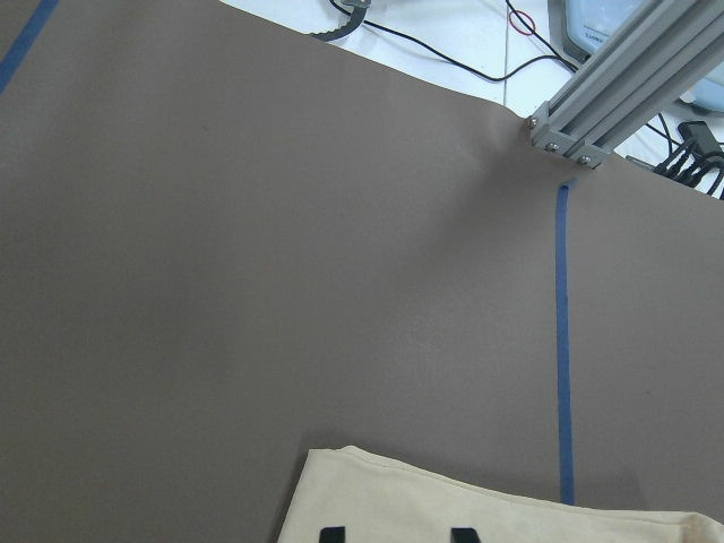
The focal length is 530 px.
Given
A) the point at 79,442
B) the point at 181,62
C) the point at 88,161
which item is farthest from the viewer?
the point at 181,62

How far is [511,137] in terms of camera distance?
17.31 inches

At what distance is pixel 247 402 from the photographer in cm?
28.8

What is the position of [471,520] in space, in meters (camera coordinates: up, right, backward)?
(-0.139, 0.061, -0.296)

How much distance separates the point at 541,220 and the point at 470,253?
0.08 meters

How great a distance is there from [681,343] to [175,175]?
393 mm

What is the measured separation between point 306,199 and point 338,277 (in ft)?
0.19

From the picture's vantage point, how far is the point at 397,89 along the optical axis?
1.380 feet

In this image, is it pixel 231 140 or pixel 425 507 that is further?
pixel 231 140

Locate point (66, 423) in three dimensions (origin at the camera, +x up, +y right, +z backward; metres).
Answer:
(-0.073, -0.145, -0.256)

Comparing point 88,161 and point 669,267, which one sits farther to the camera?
point 669,267

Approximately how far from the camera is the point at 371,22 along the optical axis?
597 millimetres

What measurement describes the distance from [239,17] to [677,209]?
16.13 inches

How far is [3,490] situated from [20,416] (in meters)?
0.03

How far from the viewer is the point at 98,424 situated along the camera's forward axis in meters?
0.26

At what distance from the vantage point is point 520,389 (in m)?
0.35

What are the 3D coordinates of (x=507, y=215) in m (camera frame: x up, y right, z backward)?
(0.046, 0.111, -0.405)

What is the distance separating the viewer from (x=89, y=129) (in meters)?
0.32

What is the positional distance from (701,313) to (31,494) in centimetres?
47.8

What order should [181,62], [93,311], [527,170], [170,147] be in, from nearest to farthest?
1. [93,311]
2. [170,147]
3. [181,62]
4. [527,170]

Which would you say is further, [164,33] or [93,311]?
[164,33]

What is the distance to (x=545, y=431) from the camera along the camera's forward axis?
34.1 centimetres

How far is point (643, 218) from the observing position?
1.497 ft
